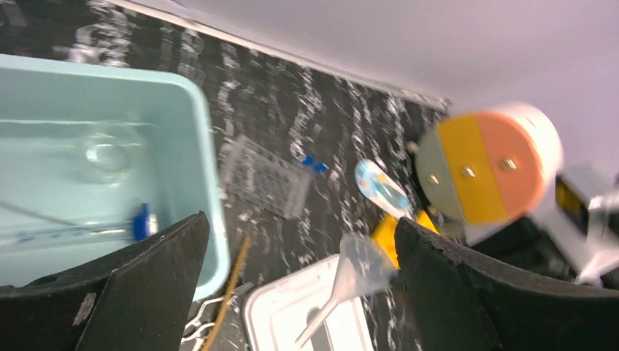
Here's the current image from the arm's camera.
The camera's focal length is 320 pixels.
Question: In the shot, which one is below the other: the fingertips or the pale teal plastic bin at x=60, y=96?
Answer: the fingertips

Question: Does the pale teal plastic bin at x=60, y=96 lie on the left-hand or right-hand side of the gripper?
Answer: left

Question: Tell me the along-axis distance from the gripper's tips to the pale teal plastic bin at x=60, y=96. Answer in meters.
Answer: approx. 0.156 m

